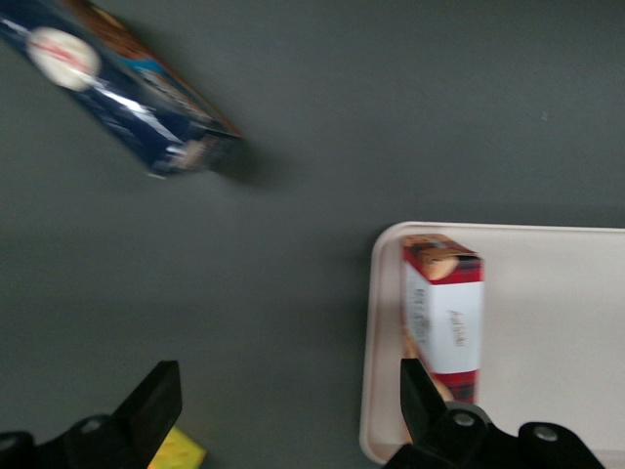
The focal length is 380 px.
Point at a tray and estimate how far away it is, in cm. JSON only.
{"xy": [547, 322], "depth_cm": 37.6}
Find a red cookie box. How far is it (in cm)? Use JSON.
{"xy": [445, 319], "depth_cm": 27.8}
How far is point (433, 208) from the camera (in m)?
0.35
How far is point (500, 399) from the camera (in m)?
0.40
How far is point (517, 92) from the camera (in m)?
0.33
